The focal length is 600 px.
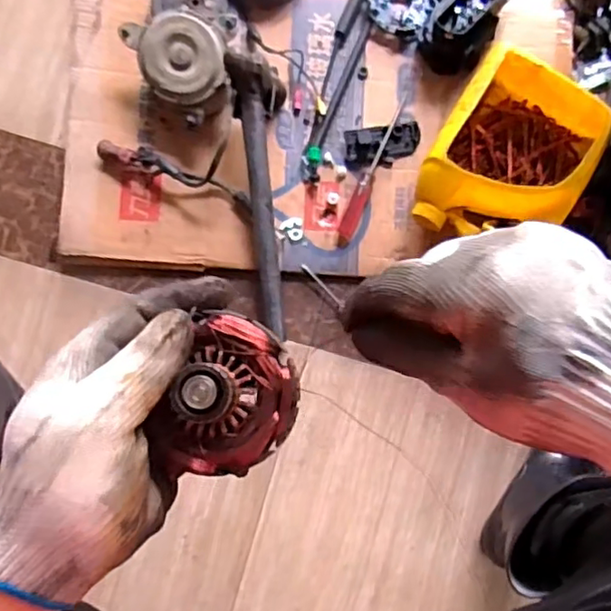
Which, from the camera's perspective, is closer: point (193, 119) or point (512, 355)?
point (512, 355)

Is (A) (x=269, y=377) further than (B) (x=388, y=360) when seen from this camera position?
Yes

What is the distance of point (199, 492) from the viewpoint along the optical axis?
0.75m

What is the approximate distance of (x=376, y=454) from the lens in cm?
73.8

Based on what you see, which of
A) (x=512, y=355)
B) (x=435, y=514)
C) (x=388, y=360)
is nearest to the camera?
(x=512, y=355)

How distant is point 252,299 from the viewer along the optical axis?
2.586 ft

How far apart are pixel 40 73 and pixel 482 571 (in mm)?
850

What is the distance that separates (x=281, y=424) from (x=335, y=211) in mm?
548

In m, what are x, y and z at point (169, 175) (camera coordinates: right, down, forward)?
(-0.160, -0.152, 0.803)

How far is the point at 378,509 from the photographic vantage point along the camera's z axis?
0.73m

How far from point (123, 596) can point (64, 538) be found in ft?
1.85

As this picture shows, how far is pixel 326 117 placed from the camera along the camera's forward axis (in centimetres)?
82.2

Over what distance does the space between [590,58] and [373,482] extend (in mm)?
642

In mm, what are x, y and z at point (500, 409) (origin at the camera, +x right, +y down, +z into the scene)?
(76, 41, 219)

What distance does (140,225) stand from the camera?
80.3cm

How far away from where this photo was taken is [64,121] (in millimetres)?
851

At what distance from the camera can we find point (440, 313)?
22.3 cm

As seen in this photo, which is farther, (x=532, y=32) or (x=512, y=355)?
(x=532, y=32)

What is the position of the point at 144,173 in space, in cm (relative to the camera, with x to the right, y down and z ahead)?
(-19.1, -15.4, 80.8)

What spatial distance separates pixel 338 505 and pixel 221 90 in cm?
52.4

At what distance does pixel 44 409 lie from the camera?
0.26 metres

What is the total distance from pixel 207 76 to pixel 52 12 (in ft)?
0.82

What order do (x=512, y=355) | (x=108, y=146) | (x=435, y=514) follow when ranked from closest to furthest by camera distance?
(x=512, y=355)
(x=435, y=514)
(x=108, y=146)
